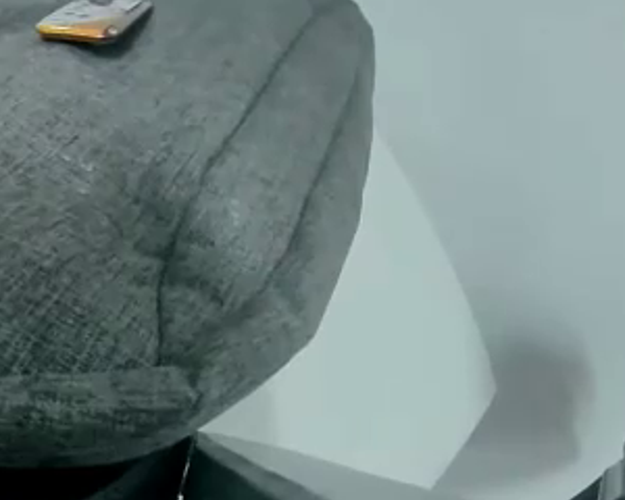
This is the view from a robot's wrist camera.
<question>Find which of the spot at (405,436) and the spot at (296,419) lies farther from the camera.</question>
<answer>spot at (405,436)</answer>
<question>Let me know whether the spot at (405,301) is farther from the camera than 0.4 m.</question>
<answer>no</answer>
<question>How far is the spot at (101,59) from where the picture was taken (m)? Just the number.</question>
<answer>0.115</answer>
<question>From where the camera is, is the spot at (438,305) the more distant one compared to the spot at (351,290)?</question>
<answer>yes</answer>
